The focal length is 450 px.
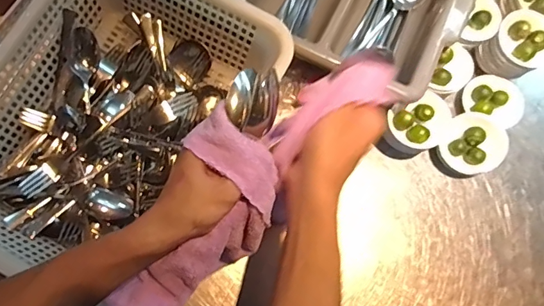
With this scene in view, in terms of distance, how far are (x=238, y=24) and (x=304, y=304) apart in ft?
1.094

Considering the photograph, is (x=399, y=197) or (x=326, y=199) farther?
(x=399, y=197)

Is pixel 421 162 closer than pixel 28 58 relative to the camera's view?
No

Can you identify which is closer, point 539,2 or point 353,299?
point 353,299

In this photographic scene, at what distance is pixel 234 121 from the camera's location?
1.327 ft

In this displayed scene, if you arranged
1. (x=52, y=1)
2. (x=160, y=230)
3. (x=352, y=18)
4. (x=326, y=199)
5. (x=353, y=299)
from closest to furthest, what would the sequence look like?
(x=160, y=230) < (x=326, y=199) < (x=52, y=1) < (x=353, y=299) < (x=352, y=18)

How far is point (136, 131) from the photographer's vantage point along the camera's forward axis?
21.59 inches

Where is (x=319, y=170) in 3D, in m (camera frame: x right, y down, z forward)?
(0.040, 0.016, 0.415)

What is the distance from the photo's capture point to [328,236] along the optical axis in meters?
0.410

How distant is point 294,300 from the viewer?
0.395 metres

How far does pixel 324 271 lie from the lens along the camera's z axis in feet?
1.315

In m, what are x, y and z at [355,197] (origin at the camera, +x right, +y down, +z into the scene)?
(0.108, 0.060, 0.626)

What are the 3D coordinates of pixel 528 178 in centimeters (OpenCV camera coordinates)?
(32.8, 3.4, 64.7)

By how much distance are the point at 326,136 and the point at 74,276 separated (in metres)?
0.254

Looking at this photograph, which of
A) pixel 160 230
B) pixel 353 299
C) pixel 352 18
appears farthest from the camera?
pixel 352 18

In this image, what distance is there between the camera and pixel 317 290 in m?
0.395

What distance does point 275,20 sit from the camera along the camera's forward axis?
20.64 inches

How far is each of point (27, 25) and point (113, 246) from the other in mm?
304

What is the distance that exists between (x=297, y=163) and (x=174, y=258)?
0.149 m

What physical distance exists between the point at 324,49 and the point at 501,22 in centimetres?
24.3

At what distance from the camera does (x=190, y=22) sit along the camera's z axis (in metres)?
0.576

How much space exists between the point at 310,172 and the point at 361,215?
0.230m

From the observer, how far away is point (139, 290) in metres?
0.428
